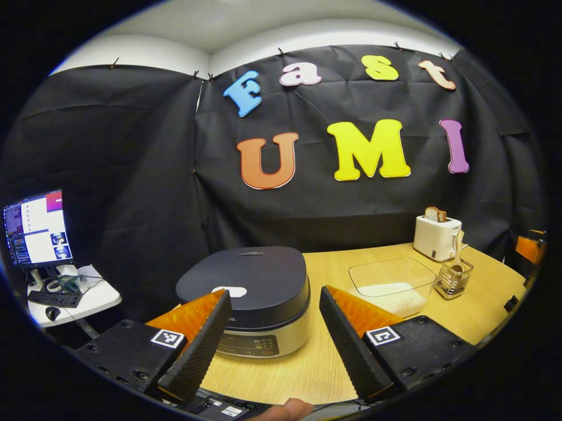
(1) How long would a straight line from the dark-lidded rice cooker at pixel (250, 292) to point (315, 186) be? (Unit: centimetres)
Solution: Roughly 64.6 cm.
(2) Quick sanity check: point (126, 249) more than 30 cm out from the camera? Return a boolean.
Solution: True
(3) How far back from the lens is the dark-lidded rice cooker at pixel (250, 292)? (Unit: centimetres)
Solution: Roughly 21.3 cm.
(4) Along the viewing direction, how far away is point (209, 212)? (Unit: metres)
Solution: Roughly 0.949 m.
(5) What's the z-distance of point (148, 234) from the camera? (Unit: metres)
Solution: Roughly 0.747 m.
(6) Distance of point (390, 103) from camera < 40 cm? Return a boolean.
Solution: False
